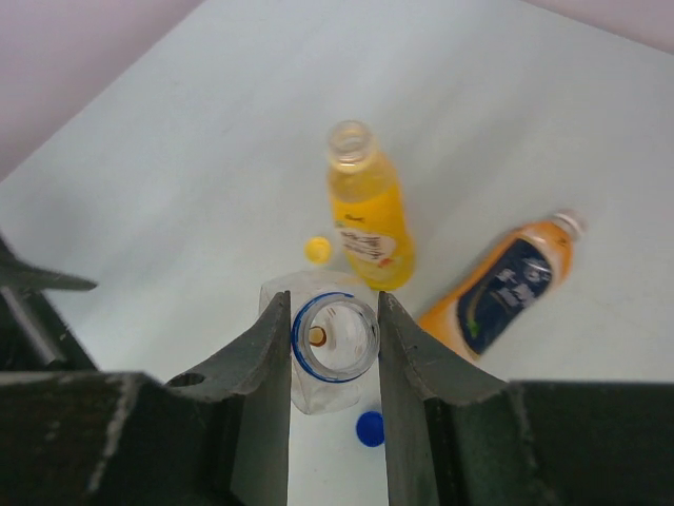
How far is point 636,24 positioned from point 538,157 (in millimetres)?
211

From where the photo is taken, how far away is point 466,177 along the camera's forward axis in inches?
18.20

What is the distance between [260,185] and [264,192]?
1.3 cm

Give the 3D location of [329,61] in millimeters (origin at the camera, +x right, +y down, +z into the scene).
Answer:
(-18, -272, 574)

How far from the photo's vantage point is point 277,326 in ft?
0.359

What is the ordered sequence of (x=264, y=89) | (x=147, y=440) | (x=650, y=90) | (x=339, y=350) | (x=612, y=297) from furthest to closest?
(x=264, y=89), (x=650, y=90), (x=612, y=297), (x=339, y=350), (x=147, y=440)

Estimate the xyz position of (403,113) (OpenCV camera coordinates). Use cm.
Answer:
(7.8, -17.8, 51.4)

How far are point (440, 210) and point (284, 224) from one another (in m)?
0.180

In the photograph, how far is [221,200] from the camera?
1.704 ft

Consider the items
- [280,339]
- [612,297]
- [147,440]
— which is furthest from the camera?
[612,297]

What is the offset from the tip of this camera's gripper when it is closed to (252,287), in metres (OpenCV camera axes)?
(-0.100, 0.019, 0.315)

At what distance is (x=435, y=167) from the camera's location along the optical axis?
47.5cm

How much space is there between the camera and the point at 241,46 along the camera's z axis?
2.043 feet

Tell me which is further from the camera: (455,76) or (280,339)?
(455,76)

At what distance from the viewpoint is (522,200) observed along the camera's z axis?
437 mm

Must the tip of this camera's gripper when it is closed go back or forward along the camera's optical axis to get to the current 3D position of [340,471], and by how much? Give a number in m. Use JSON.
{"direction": "forward", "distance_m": 0.226}

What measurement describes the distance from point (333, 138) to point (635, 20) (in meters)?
0.465

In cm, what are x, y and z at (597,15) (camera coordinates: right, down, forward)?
(31.6, -29.6, 50.2)

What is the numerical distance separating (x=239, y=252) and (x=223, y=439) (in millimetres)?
438

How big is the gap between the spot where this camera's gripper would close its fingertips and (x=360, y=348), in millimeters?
18

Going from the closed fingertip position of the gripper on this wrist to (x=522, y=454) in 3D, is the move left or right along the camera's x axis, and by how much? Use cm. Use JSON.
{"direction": "right", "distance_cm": 1.9}

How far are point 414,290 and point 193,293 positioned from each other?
0.830ft

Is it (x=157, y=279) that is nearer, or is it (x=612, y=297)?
(x=612, y=297)

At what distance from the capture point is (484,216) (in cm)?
43.9

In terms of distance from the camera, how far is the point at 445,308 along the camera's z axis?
0.359 metres

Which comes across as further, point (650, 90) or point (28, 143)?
point (28, 143)

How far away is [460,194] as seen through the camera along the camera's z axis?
1.494 ft
